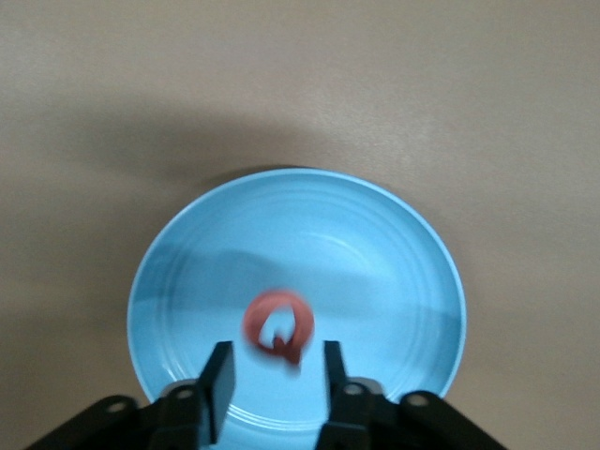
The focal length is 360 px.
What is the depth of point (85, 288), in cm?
22.6
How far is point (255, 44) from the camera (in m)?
0.200
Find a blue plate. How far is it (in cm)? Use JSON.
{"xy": [323, 234], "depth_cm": 22.0}
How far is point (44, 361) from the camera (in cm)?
23.5
